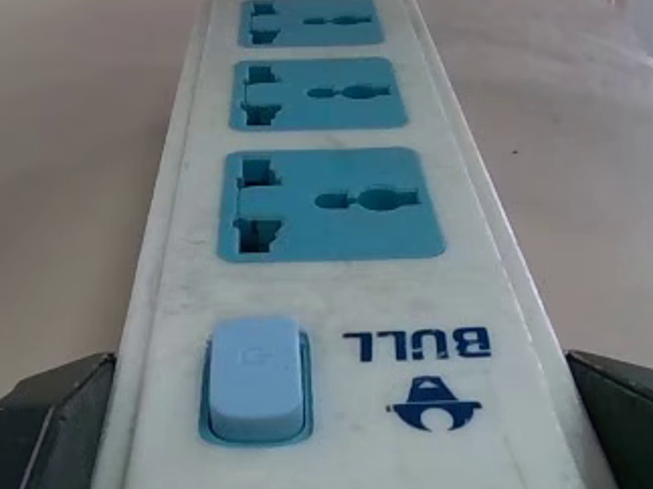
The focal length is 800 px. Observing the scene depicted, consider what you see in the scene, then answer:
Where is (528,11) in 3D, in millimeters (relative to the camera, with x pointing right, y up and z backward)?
(75, 87, -316)

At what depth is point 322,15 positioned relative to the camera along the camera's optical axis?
202mm

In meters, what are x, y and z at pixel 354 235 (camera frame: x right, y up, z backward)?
(0.004, 0.001, -0.121)

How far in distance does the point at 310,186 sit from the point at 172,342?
43 millimetres

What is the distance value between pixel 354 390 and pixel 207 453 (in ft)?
0.063

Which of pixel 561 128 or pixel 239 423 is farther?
pixel 561 128

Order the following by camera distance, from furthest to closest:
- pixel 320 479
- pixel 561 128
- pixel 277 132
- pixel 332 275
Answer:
pixel 561 128 > pixel 277 132 > pixel 332 275 > pixel 320 479

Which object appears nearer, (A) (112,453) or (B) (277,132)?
(A) (112,453)

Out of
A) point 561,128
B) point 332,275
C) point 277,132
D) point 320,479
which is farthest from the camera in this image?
point 561,128

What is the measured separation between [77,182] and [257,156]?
0.241ft

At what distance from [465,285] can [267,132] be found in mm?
56

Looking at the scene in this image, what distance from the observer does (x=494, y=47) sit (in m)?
0.284

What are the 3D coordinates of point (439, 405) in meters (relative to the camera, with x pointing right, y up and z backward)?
(0.013, -0.018, -0.091)

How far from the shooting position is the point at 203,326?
0.336 ft

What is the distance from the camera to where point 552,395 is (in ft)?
0.308

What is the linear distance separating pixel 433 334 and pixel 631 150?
0.148 metres

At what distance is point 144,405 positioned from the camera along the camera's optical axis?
0.295 ft

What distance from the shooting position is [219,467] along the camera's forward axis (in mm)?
82

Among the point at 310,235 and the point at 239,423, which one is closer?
the point at 239,423

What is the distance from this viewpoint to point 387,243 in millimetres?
119

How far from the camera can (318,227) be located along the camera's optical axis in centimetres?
12.3

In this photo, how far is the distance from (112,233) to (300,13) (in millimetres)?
73

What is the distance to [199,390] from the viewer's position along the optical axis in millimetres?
92
